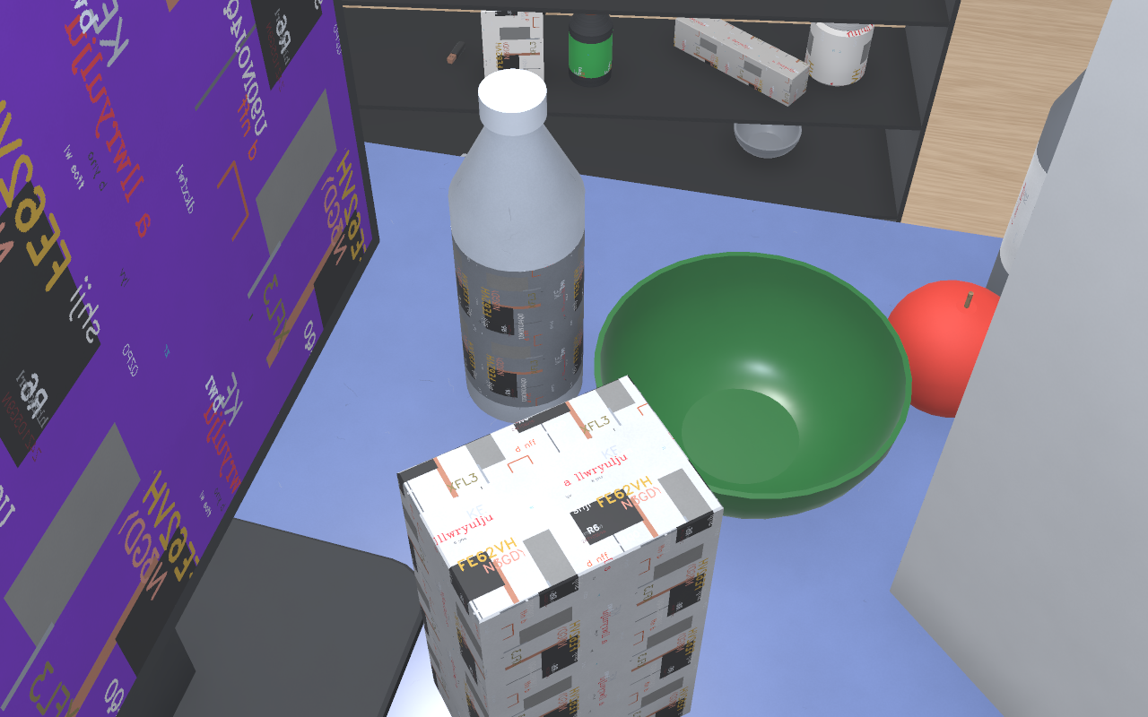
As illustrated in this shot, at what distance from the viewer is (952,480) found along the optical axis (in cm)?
56.1

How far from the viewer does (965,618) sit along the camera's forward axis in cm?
60.1

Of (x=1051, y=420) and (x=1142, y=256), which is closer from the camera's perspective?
(x=1142, y=256)

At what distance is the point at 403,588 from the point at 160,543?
146 millimetres

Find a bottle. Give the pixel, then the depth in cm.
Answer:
(518, 254), 61.3 cm

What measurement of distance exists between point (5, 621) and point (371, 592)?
22.8 centimetres

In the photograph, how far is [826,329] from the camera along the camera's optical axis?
0.714 m

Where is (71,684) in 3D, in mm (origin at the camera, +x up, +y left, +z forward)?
(-118, 182, 480)

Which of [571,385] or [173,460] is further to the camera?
[571,385]

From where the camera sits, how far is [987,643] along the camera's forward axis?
59.5 cm

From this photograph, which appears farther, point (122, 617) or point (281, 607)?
point (281, 607)

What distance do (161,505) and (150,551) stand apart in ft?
0.061

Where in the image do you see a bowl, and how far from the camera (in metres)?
(762, 376), 0.728 metres

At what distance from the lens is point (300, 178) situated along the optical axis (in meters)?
0.580

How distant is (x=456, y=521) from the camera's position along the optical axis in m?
0.472

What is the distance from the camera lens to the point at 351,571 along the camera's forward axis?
25.43 inches

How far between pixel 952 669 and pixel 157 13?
0.451 m

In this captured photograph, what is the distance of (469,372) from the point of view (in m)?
0.707

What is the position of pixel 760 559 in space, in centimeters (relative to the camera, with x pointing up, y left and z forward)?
(-10.1, -9.3, 66.2)
